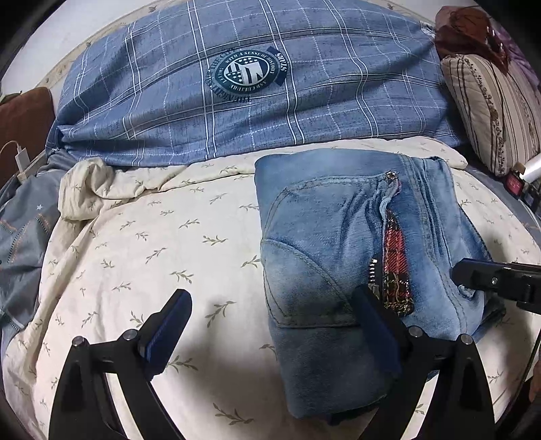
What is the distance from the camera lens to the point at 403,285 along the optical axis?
9.7 centimetres

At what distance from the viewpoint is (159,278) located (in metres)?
0.17

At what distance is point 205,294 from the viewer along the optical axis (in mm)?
154

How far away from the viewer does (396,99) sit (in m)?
0.33

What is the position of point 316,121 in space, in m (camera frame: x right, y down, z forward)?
(0.089, -0.208, 0.342)

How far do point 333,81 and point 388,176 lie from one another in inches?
11.22

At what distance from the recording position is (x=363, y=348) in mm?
89

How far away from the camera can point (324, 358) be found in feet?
0.30

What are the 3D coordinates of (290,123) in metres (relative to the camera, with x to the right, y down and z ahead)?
(0.039, -0.199, 0.343)

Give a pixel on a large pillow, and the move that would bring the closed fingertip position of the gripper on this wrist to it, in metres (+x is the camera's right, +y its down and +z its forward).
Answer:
(237, 102), offset (-0.059, -0.278, 0.200)

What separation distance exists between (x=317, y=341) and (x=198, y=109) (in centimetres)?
38.9

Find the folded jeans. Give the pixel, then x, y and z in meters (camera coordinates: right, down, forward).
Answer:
(342, 251), at (0.044, 0.011, 0.119)

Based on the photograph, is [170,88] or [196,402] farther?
[170,88]

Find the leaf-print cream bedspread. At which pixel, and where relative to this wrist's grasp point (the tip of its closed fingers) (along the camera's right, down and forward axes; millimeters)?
(153, 244), offset (-131, -21, 77)

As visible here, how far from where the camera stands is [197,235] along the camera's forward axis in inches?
8.19

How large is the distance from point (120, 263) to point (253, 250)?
0.509ft

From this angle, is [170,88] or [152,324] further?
[170,88]

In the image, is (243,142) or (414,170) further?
(243,142)

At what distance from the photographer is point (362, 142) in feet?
1.09

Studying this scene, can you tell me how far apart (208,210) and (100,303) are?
16.6 cm
